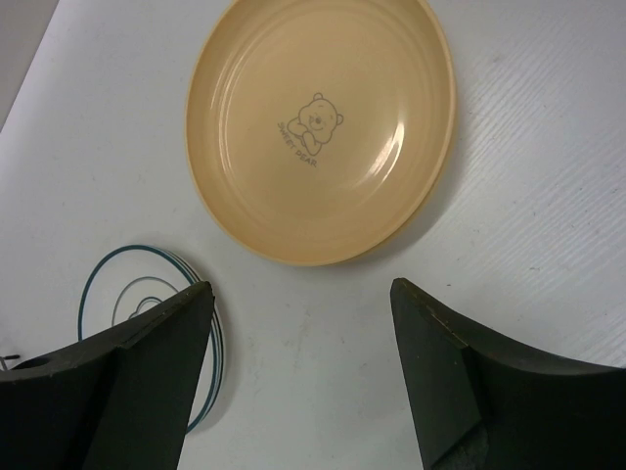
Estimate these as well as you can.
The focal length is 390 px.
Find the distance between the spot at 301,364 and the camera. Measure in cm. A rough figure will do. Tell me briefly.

The spot at 301,364 is at a depth of 31 cm.

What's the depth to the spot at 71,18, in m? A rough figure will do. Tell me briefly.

Along the camera's viewing axis, the spot at 71,18 is 0.42 m out.

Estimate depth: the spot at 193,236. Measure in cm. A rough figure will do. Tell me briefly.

In this image, the depth of the spot at 193,236 is roughly 35 cm.

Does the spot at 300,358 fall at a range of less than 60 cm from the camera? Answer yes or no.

Yes.

